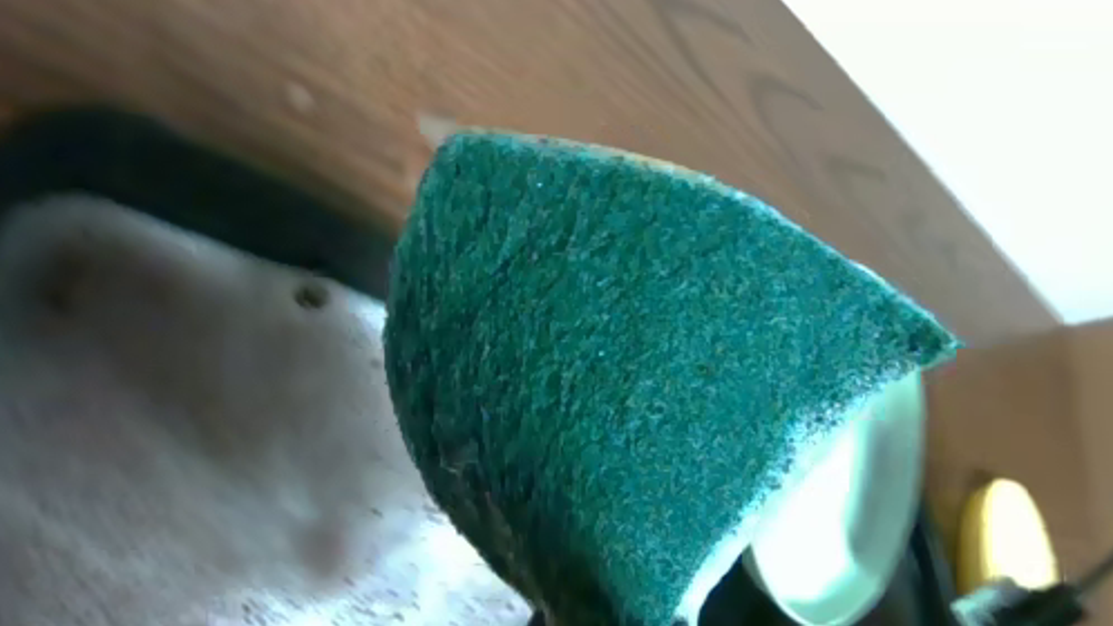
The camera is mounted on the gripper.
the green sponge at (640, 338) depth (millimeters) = 87
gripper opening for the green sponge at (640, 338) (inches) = 2.3
